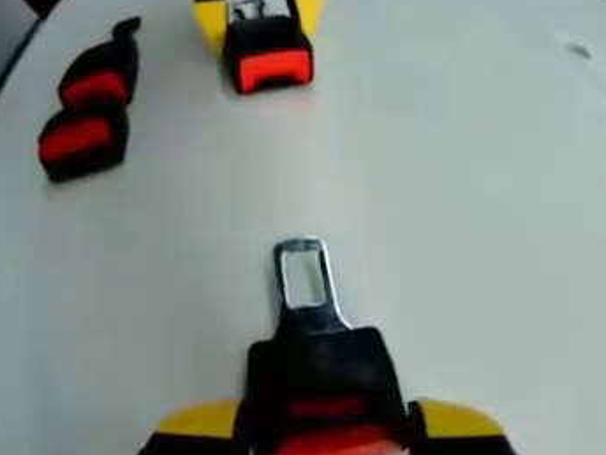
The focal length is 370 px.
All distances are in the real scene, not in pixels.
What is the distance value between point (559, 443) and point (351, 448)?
101 millimetres

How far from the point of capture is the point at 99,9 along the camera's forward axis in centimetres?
33.2

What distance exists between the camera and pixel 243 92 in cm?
21.7

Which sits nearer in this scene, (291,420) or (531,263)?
(291,420)

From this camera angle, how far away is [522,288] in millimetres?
154

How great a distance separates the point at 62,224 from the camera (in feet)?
0.557

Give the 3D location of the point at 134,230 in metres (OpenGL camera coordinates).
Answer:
(-0.082, -0.001, -0.168)

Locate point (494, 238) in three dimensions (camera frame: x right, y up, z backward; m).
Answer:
(0.095, -0.005, -0.169)

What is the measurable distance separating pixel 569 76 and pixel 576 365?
290 millimetres

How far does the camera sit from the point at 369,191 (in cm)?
18.3

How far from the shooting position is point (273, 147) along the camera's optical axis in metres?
0.199

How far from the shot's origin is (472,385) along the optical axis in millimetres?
130

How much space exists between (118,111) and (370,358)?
6.92 inches

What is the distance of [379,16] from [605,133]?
0.741 ft

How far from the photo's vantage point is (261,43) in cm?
20.4

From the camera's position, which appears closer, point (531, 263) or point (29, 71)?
point (531, 263)

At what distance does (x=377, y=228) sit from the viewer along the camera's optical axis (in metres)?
0.171

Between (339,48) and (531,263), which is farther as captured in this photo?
(339,48)

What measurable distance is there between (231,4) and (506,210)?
11.91 inches

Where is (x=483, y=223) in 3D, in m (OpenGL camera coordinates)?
(0.092, 0.003, -0.174)

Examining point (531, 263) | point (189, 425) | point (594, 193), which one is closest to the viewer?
point (189, 425)

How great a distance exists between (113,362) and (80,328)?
24mm

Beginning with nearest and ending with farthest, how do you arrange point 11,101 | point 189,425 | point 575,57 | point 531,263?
point 189,425 → point 531,263 → point 11,101 → point 575,57
